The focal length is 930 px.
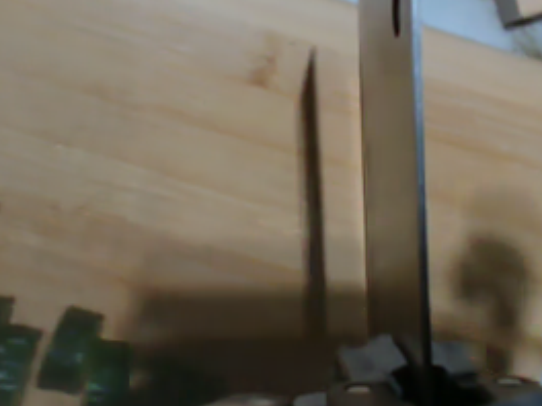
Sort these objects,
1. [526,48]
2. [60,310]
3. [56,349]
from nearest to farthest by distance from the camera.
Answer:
[56,349] → [60,310] → [526,48]

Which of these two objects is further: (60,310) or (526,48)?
(526,48)

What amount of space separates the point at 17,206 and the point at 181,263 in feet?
0.199

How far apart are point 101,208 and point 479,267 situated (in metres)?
0.137

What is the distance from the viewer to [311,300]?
335mm

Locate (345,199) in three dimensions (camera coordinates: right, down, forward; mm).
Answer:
(27, -1, 333)

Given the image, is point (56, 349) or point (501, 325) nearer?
point (56, 349)

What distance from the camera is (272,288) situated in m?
0.333

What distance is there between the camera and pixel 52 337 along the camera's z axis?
1.041 feet

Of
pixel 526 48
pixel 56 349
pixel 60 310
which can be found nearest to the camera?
pixel 56 349

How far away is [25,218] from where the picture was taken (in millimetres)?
322

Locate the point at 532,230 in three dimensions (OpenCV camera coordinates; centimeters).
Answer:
(9.5, 1.0, 34.2)

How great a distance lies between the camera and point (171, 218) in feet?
1.074

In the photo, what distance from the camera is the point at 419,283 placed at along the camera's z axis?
0.169m

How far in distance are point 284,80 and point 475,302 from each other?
0.348 feet

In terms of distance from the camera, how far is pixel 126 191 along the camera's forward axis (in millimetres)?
325

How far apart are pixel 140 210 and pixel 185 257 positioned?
23mm

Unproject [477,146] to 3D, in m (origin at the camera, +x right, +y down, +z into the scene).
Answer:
(0.074, -0.020, 0.337)

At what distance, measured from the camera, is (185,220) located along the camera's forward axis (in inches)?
12.92

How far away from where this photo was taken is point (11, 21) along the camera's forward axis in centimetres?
31.5

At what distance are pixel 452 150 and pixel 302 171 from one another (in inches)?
2.16

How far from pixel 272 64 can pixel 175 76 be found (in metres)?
0.034

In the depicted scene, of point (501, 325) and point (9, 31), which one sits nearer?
point (9, 31)
